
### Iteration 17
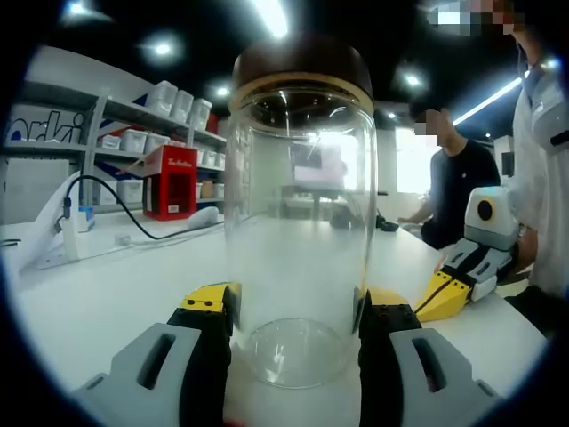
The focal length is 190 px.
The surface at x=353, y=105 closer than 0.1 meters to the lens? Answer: yes

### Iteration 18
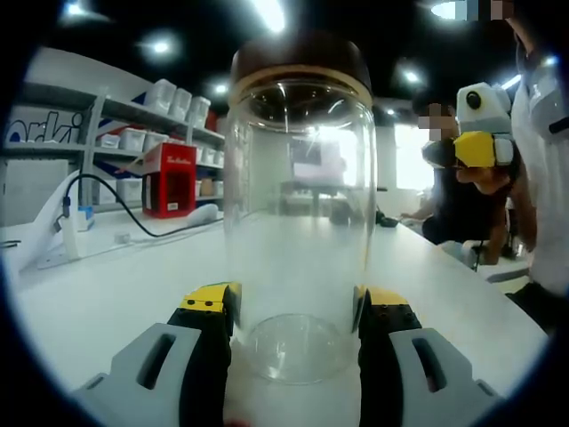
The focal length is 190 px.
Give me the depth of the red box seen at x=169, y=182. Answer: ~0.54 meters
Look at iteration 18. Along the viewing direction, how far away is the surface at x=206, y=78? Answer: ~2.35 meters

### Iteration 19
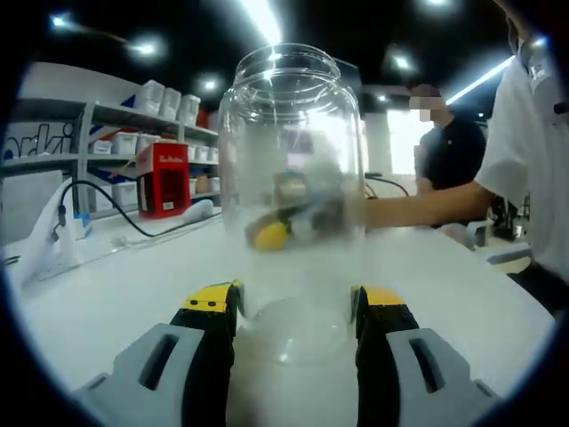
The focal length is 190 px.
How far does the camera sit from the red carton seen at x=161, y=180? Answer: ~0.53 meters
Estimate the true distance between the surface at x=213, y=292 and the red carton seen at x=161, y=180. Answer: ~0.62 meters
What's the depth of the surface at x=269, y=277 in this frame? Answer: ~0.09 meters

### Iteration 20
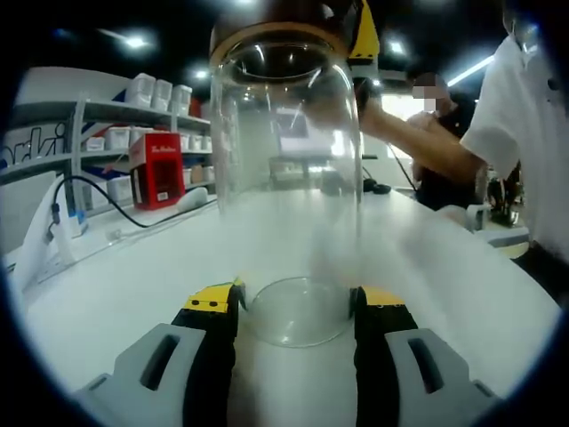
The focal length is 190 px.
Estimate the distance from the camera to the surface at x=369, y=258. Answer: ~0.18 meters
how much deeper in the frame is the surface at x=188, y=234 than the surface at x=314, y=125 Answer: ~0.22 meters
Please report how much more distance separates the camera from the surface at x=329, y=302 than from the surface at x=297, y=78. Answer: ~0.02 meters
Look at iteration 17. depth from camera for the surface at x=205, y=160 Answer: ~2.42 meters

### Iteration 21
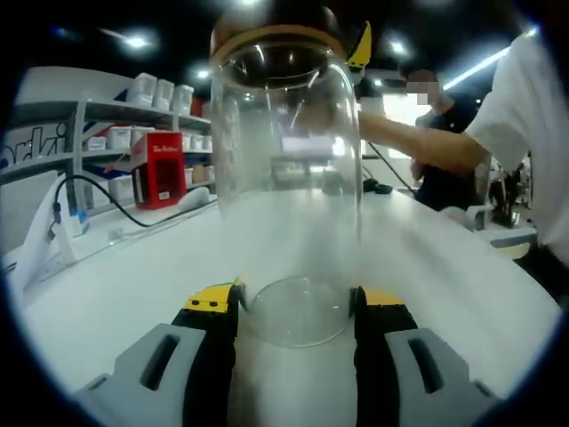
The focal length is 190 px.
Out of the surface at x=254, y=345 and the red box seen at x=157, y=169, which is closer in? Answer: the surface at x=254, y=345
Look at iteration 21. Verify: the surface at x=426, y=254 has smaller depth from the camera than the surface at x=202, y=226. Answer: yes
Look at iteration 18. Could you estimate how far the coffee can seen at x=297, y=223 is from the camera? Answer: ~0.07 meters
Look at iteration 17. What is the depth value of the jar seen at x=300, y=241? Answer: ~0.07 meters
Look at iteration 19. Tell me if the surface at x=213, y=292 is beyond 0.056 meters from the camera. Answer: yes
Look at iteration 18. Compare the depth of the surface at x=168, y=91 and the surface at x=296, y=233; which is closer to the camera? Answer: the surface at x=296, y=233
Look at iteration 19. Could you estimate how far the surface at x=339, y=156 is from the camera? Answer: ~0.08 meters
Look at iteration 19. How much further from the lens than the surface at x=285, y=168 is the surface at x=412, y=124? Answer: ~3.22 meters
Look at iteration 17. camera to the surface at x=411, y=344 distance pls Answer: ~0.05 meters
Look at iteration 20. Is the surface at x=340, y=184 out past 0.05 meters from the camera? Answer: yes
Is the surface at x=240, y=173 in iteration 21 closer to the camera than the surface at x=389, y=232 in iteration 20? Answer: yes
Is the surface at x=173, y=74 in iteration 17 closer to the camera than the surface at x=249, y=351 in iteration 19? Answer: no
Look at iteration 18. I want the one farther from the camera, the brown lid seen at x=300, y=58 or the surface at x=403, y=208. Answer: the surface at x=403, y=208
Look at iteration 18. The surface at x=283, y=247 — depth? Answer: ~0.07 meters
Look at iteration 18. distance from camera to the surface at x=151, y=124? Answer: ~1.58 meters
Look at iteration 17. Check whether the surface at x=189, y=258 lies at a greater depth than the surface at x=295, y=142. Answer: yes
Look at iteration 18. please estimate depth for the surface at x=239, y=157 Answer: ~0.07 meters
